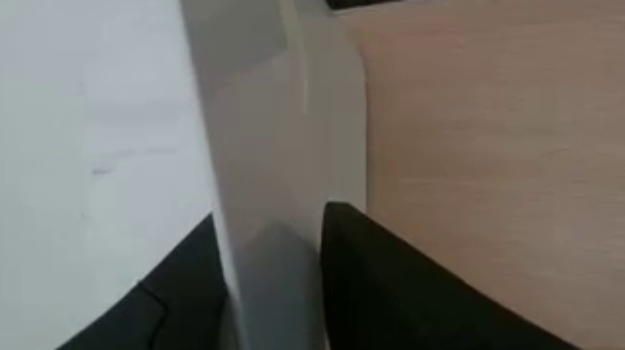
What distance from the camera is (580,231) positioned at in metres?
0.198

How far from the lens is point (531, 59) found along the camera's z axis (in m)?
0.214

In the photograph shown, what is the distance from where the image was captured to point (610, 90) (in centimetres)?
20.2

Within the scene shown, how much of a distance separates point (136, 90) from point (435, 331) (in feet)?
0.574

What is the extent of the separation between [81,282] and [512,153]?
15.3 cm

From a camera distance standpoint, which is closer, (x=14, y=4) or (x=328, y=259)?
(x=328, y=259)

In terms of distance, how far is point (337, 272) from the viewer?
93 mm

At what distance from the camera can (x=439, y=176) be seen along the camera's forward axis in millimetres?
219

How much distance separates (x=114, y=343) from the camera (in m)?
0.060

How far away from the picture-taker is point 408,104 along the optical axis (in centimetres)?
22.9

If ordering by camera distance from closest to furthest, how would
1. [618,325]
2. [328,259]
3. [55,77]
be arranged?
[328,259] < [618,325] < [55,77]

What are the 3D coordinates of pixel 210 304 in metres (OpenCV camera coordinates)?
(-0.011, 0.014, 0.070)

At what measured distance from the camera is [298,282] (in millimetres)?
101

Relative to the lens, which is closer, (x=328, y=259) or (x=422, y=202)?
(x=328, y=259)

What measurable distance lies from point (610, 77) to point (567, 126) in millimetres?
19

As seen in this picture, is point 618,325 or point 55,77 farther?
point 55,77

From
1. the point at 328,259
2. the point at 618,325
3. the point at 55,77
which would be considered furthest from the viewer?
the point at 55,77

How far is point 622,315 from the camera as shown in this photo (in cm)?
19.0

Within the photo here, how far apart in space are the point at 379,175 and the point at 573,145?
0.060 metres

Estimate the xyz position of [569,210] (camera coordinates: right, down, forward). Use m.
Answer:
(0.074, 0.010, 0.201)

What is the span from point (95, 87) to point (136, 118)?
2.4 cm

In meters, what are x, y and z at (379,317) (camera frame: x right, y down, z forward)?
(0.007, 0.017, 0.079)

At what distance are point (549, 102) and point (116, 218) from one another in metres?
0.147
